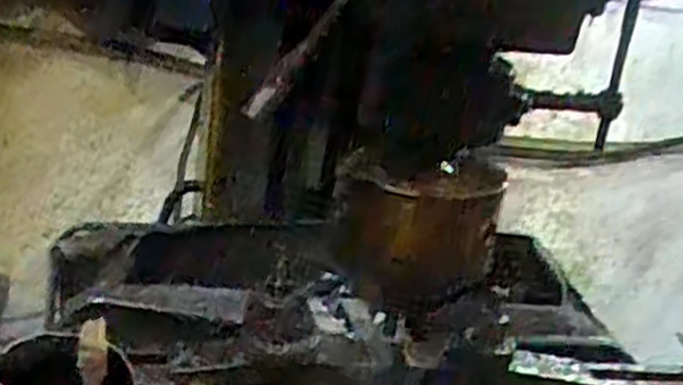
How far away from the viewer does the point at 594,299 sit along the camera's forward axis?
2098mm

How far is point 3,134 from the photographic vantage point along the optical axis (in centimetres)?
170.8

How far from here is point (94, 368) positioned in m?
0.614

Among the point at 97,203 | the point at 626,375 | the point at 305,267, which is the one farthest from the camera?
the point at 97,203

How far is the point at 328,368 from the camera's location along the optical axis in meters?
0.695

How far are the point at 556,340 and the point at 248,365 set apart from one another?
1.075 ft

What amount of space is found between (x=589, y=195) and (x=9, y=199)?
4.082 feet

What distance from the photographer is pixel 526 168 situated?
1.851 m

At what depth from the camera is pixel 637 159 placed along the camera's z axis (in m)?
1.946

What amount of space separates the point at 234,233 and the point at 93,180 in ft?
2.883

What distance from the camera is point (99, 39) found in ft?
5.309

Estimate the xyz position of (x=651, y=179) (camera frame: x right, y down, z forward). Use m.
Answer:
(0.676, -0.027, 1.984)

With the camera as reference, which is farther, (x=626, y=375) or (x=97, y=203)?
(x=97, y=203)

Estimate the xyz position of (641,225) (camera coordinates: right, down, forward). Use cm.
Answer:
(67.1, 7.7, 203.0)

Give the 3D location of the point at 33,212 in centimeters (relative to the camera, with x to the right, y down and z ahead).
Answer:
(-63.8, 4.0, 174.7)

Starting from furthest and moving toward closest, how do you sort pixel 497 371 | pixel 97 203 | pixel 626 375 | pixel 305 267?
pixel 97 203, pixel 305 267, pixel 626 375, pixel 497 371

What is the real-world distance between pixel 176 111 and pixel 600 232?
994 millimetres

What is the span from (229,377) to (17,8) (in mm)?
1120

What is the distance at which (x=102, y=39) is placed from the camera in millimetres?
1620

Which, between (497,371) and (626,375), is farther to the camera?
(626,375)

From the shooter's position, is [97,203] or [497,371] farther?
[97,203]

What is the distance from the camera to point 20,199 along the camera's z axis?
173.1 cm

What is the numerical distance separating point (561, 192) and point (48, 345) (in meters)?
1.514
